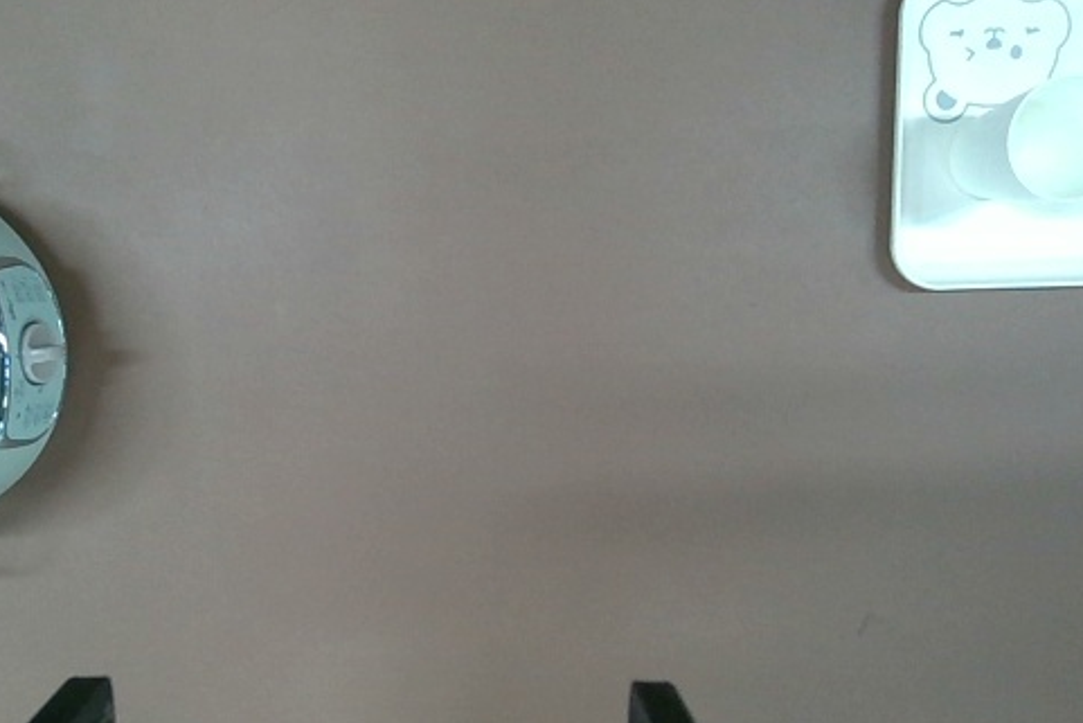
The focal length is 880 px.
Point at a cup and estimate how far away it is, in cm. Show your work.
Position in the image: (1061, 145)
Edges: (1044, 84), (1044, 201)
Span in pixels = 201 - 84 = 117 px
True span ≈ 7.7 cm
Distance = focal length * true span / span in pixels = 880 * 7.7 / 117 = 57.9 cm
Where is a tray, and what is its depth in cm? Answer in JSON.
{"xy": [1005, 255], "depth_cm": 61.5}
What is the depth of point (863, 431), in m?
0.64
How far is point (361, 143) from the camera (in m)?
0.62
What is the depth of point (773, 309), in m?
0.63
